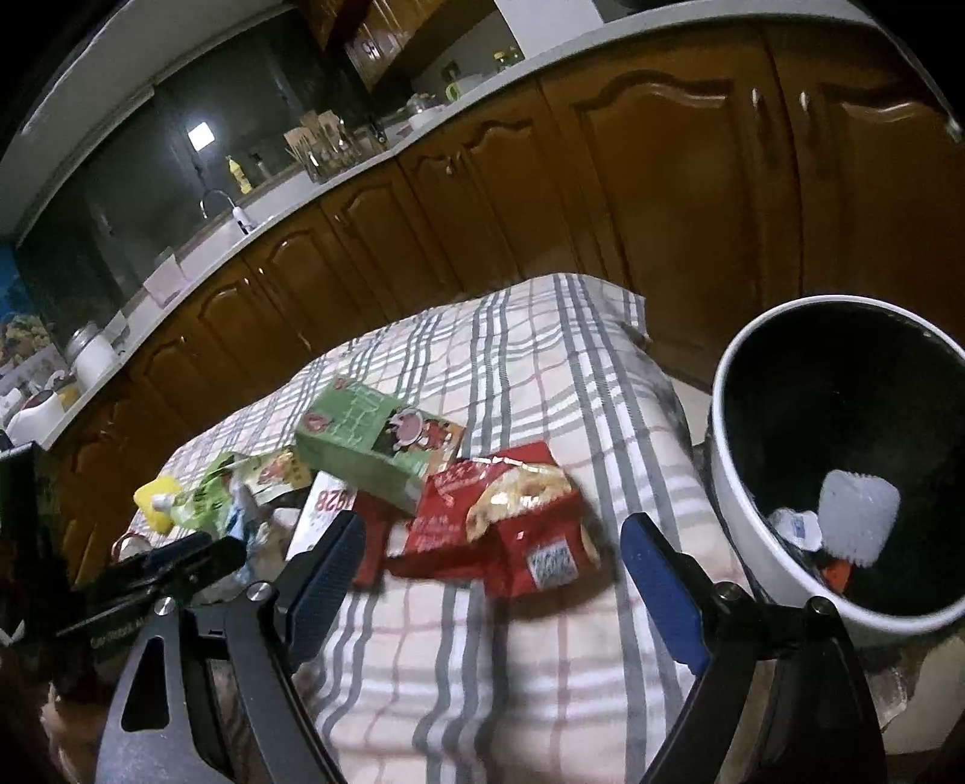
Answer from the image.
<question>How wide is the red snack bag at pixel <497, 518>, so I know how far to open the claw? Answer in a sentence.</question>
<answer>It measures about 0.068 metres.</answer>
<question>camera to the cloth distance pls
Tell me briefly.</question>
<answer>Estimated at 0.130 metres.</answer>
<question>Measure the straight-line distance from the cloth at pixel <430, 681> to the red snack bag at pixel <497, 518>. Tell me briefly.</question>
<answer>Straight line: 0.083 metres.</answer>
